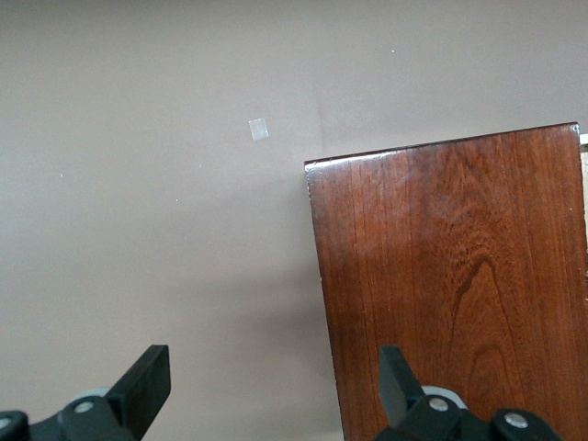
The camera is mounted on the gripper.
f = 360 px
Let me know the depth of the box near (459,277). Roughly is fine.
~341 mm.
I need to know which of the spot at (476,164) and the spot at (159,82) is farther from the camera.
The spot at (159,82).
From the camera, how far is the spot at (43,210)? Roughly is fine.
~557 mm.
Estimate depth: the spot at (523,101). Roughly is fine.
~526 mm.
